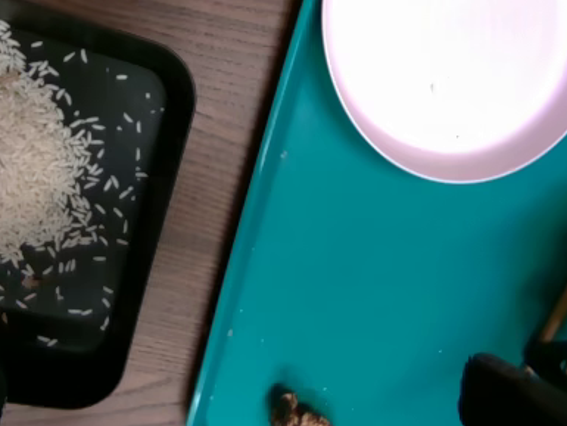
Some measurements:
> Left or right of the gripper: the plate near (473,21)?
right
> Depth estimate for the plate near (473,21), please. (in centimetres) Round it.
28 cm
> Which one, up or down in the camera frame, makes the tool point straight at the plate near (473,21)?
up
